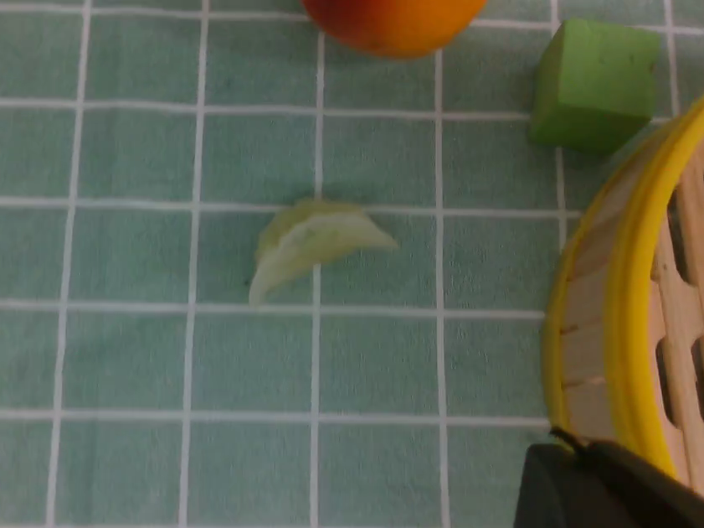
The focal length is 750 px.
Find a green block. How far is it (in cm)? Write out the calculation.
Position in the image: (593, 107)
Edge pixels: (535, 79), (654, 94)
Span in the image = √((654 − 535)² + (94 − 79)²) = 120 px
True span ≈ 4.5 cm
Depth = focal length × true span ÷ span in the image = 750 × 4.5 ÷ 120 = 28.1 cm
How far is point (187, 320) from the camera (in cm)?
28.5
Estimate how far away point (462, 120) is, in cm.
30.5
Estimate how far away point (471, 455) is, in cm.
27.9
